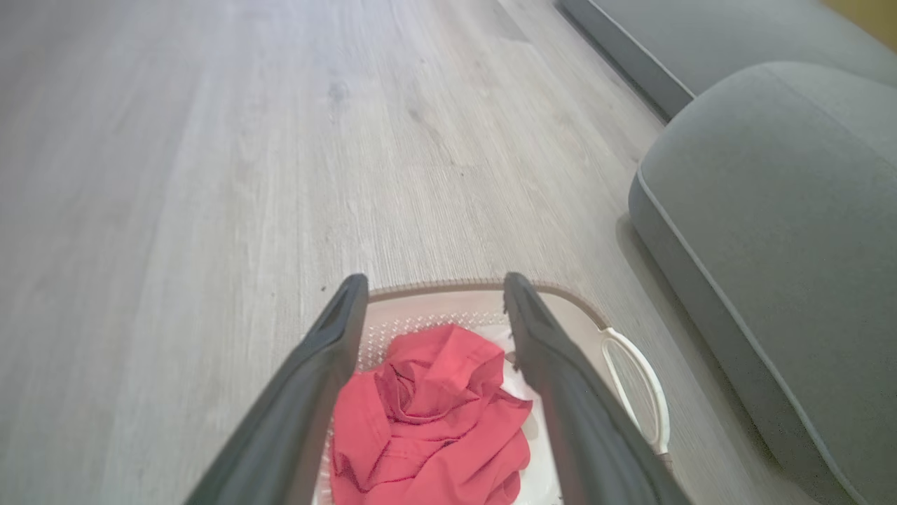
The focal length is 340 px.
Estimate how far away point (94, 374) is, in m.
0.359
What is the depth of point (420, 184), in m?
0.644
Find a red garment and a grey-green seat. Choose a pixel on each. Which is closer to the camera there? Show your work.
Red garment: at (431, 447), depth ≈ 33.6 cm
Grey-green seat: at (764, 193), depth ≈ 42.4 cm
Depths: 33.6 < 42.4
Closer to the camera: red garment
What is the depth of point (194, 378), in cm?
38.0
